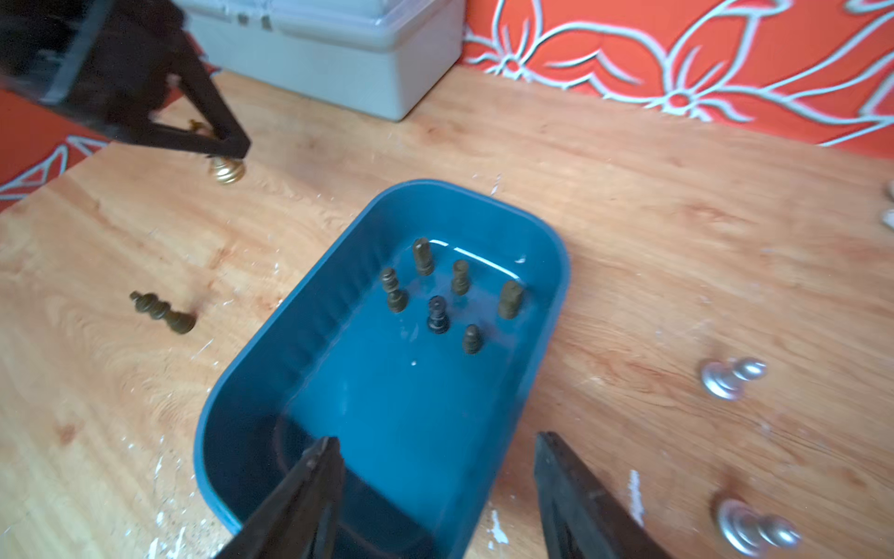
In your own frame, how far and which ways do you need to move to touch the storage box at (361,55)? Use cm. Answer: 9.3cm left; 13.6cm up; 37.2cm forward
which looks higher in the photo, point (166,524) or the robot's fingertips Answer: the robot's fingertips
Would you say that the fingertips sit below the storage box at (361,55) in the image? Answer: yes
